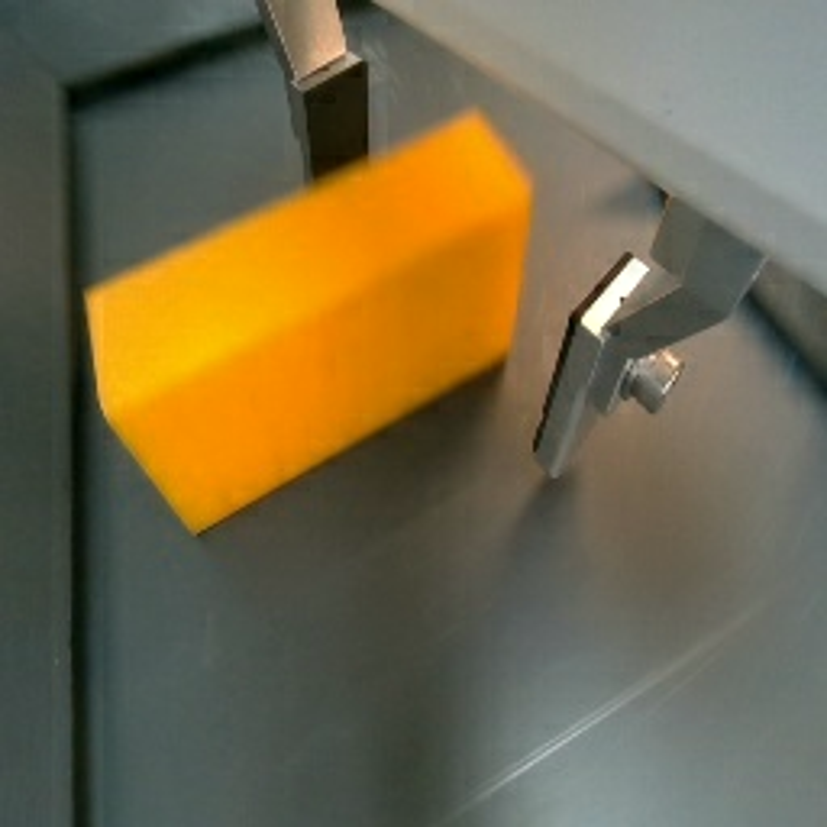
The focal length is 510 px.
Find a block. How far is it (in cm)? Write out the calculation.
Pixel: (234, 363)
Endpoints: (114, 425), (527, 219)
Apparent size = √((527 − 114)² + (425 − 219)²) = 462 px
Real size ≈ 9.8 cm
Distance from the camera = focal length × real size / apparent size = 510 × 9.8 / 462 = 10.8 cm
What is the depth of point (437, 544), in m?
0.14
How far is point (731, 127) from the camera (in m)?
0.05
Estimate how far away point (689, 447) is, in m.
0.14
